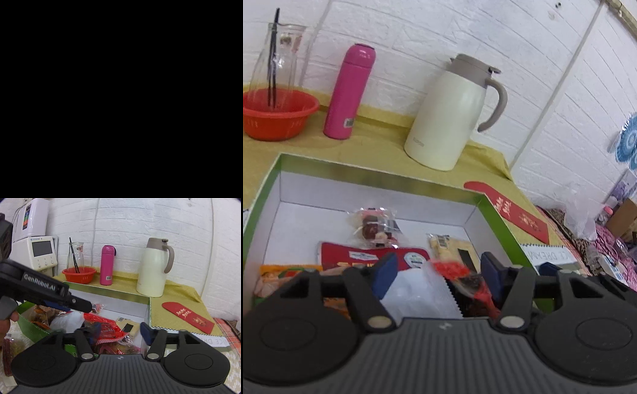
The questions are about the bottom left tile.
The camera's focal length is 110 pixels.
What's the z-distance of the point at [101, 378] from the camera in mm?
~40 mm.
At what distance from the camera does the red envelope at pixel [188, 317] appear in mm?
~342 mm.
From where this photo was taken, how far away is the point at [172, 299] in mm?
~482 mm.
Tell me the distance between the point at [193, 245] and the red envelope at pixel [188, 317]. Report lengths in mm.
~382 mm.
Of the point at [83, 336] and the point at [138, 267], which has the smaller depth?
The point at [83, 336].
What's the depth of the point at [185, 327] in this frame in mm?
~289 mm.
